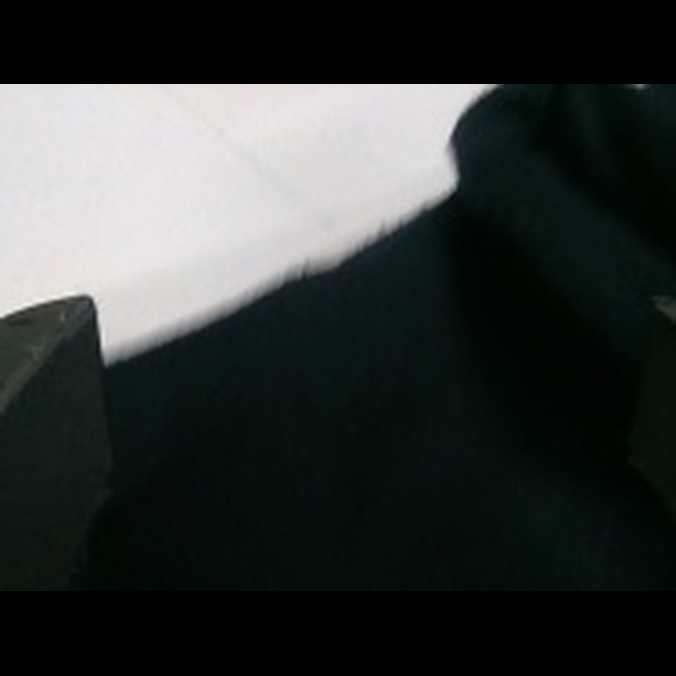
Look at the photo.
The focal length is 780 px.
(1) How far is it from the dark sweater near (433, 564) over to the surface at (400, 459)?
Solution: roughly 25 mm
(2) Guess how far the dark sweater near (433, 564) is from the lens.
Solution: roughly 161 mm
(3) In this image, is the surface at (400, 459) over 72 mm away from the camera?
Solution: yes
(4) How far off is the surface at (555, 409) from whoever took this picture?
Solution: roughly 189 mm
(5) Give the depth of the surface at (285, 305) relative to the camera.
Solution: roughly 186 mm
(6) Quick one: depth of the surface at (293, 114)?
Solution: roughly 270 mm
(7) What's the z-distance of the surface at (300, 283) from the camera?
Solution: roughly 191 mm
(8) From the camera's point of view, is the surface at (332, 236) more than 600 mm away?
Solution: no
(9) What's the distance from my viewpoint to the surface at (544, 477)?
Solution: roughly 177 mm
